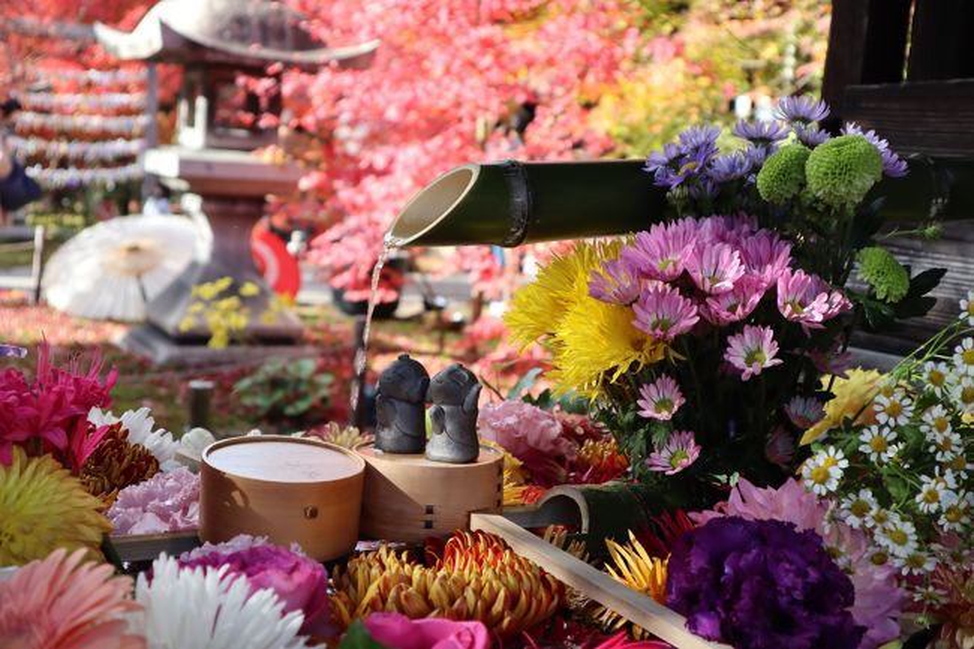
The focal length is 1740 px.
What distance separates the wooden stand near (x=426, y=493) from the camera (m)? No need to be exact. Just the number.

1.3

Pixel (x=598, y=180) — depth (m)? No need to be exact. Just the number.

1.4

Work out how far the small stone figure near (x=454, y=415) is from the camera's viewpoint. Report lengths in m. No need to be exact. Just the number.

1.3

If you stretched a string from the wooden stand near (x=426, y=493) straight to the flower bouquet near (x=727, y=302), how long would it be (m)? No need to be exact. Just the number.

0.3

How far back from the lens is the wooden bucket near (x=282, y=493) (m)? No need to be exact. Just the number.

1.2

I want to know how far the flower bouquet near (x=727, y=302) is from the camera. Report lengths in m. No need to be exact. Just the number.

1.3

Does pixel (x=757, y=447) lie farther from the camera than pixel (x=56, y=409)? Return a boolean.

true

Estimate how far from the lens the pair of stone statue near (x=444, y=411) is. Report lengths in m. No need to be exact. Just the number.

1.3

